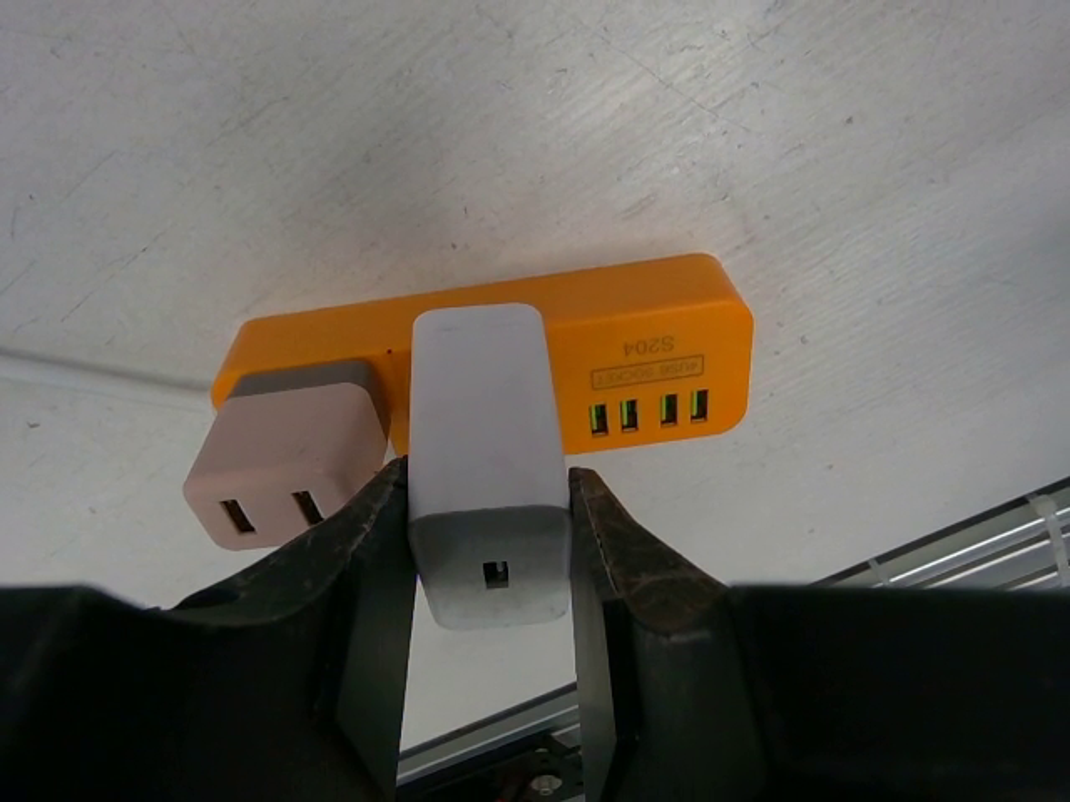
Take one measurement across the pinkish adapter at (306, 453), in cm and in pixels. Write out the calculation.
Actual size ≈ 5.0 cm
Edges: (189, 472), (387, 441)
Size in pixels = √((387 - 189)² + (472 - 441)²) = 200 px
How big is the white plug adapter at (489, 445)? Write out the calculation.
Actual size ≈ 7.2 cm
Edges: (489, 306), (489, 627)
Size in pixels = 627 - 306 = 321 px
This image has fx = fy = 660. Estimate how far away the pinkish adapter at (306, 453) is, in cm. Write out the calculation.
Distance from the camera = focal length · actual size / size in pixels = 660 · 5.0 / 200 = 16.5 cm
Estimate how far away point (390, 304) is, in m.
0.204
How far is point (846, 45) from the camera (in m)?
0.171
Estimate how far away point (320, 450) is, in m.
0.153
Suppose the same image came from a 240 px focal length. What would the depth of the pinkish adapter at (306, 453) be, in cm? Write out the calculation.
Distance from the camera = focal length · actual size / size in pixels = 240 · 5.0 / 200 = 6.0 cm
